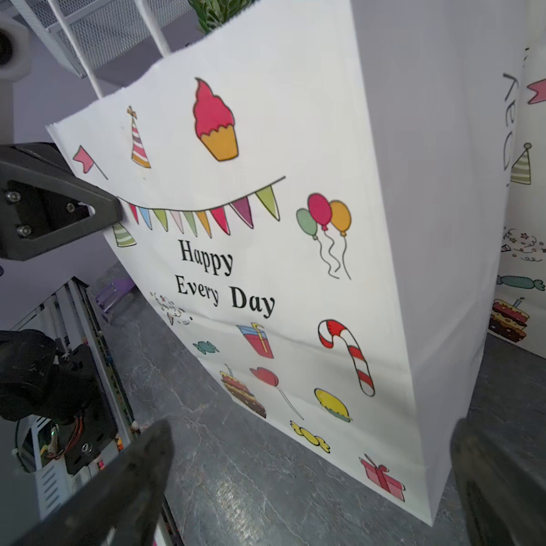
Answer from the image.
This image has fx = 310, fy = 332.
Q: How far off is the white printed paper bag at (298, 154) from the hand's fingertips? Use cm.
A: 8.1cm
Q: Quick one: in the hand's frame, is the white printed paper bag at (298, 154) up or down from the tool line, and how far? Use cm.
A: 7.5cm up
